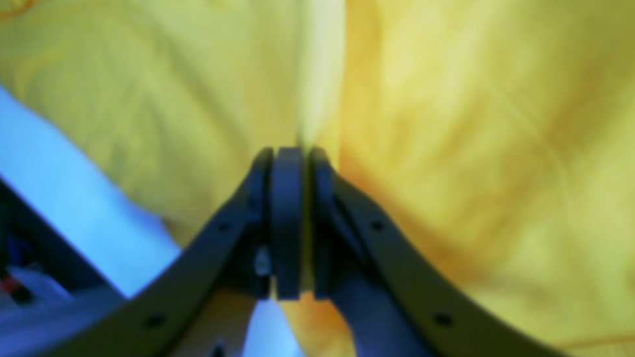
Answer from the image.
Prompt: Where along the depth axis is pixel (1,135), counting from the camera?
Response: That's 27.6cm.

Prompt: Looking at this photo, what's the depth of pixel (151,266)?
Response: Maybe 21.7cm.

Prompt: Which lies at a shorter distance from the camera: pixel (214,263) or pixel (25,151)?
Response: Pretty sure it's pixel (214,263).

Prompt: dist pixel (195,326) to pixel (151,266)?
Response: Roughly 18.2cm in a straight line.

